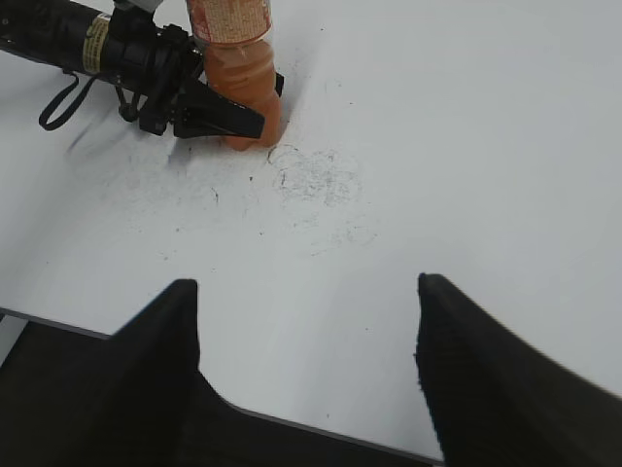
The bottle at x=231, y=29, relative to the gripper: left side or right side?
Looks like left.
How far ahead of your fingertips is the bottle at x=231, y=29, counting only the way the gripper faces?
I'd say 247 millimeters.
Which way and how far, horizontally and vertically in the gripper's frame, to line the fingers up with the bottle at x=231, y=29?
It's 47 millimeters to the left and 53 millimeters up.
